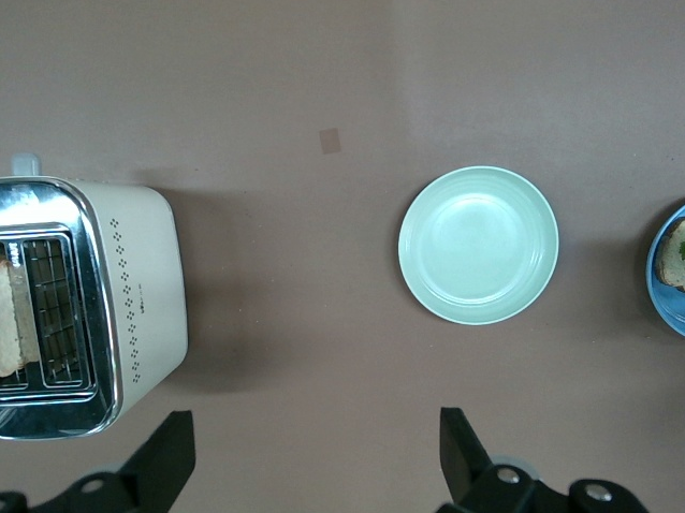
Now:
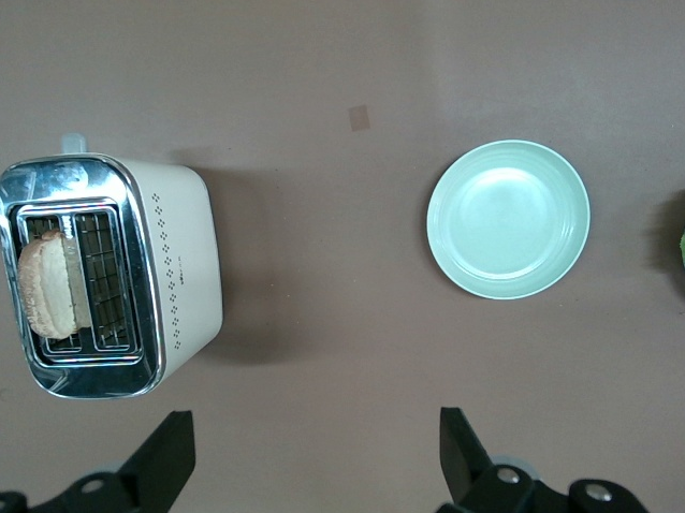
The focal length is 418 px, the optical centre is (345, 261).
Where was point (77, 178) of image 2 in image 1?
[27, 203]
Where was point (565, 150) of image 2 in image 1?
[534, 177]
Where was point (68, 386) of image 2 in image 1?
[12, 427]
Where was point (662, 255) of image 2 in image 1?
[627, 281]
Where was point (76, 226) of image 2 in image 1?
[25, 254]
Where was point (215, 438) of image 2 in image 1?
hidden
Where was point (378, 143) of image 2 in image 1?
[349, 166]
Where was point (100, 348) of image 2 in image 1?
[49, 384]
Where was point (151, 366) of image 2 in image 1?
[107, 401]
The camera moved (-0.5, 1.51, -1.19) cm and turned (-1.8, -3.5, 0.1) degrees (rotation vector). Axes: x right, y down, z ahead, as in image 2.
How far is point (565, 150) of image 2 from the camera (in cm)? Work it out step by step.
Same point in image 1: (534, 177)
Lens distortion: small
Corrected for the turn = (534, 177) rotated by (1.8, 3.5, -0.1) degrees = (567, 160)
Disparity in y = 160 − 150 = 10 px
Pixels from centre = 160 − 261 = -101 px
Depth = (focal length × move down − pixels from centre × move ahead) / disparity = (418 × 1.51 − (-101) × (-1.19)) / 10 = (631.18 − 120.19) / 10 = 510.99 / 10 = 51.1 cm
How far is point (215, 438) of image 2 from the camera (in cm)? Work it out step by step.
Same point in image 1: hidden, so can't triangulate
Depth ≈ 62.7 cm
